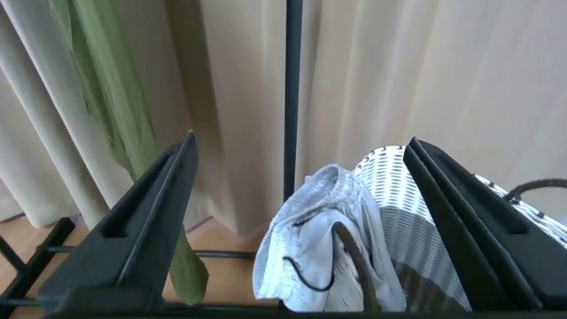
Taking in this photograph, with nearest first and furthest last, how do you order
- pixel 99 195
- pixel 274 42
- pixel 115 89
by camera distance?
pixel 115 89 → pixel 274 42 → pixel 99 195

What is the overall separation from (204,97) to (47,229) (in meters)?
0.698

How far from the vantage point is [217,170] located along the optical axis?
770 millimetres

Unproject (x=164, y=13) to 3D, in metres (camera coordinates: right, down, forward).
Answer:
(-0.219, -0.277, 0.528)

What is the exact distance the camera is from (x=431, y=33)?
1.871ft

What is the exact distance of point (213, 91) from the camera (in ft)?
2.010

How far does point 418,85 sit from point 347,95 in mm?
163

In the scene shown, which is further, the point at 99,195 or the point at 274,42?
the point at 99,195

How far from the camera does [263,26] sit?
1.750 feet

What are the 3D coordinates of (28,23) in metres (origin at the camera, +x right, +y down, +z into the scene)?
(-0.465, -0.255, 0.517)

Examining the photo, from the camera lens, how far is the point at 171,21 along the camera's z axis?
1.763ft

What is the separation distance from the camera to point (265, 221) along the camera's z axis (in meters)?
0.953

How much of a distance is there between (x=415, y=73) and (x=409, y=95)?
54 mm

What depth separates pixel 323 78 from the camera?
2.041 ft

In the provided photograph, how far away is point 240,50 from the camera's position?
0.569 m

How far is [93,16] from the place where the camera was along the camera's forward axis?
0.281m

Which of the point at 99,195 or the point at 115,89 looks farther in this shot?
the point at 99,195

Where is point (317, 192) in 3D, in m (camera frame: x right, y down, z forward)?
(0.051, 0.044, 0.404)

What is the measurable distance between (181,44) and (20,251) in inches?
31.32

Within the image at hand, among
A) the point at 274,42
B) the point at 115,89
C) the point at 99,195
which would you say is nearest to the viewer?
the point at 115,89

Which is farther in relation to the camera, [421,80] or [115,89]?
[421,80]

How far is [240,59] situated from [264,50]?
53 mm

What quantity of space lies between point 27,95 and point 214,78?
0.403 metres
